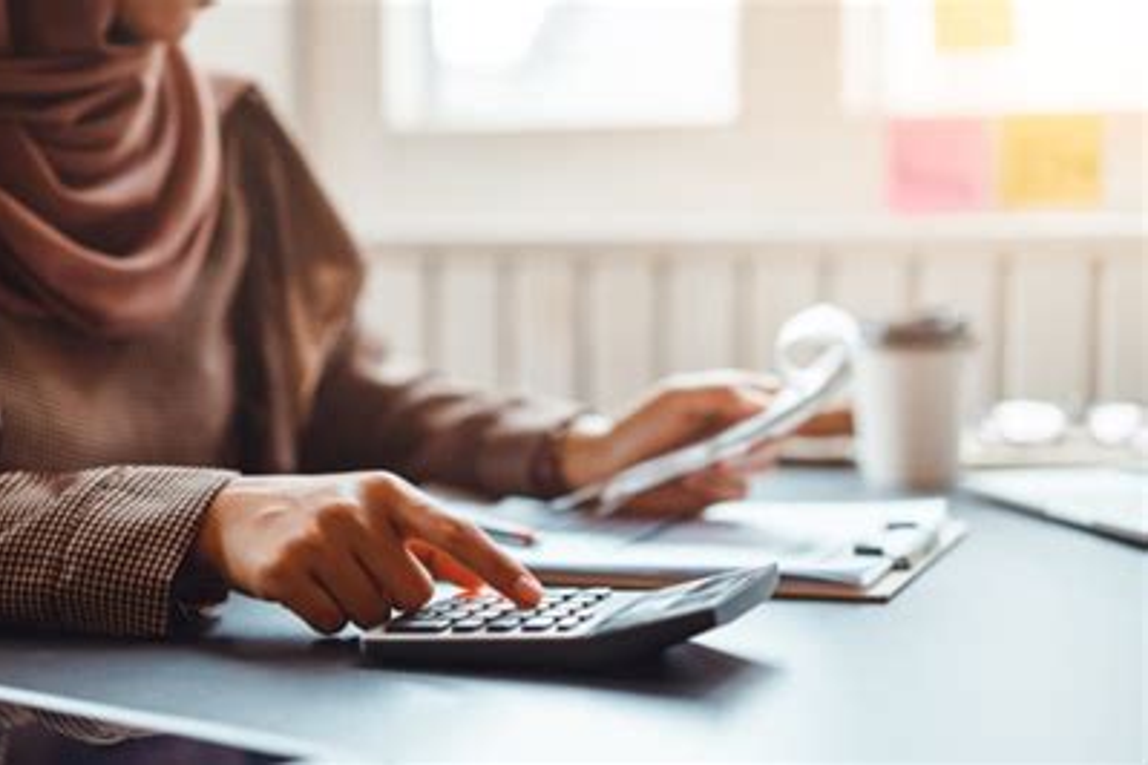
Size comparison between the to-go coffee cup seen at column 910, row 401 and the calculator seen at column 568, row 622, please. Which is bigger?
The calculator
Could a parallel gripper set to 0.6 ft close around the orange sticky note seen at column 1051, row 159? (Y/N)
Y
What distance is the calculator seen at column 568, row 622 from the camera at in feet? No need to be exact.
4 ft
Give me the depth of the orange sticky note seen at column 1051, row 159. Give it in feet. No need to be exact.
8 ft
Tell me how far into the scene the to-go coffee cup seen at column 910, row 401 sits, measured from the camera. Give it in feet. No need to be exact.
6 ft
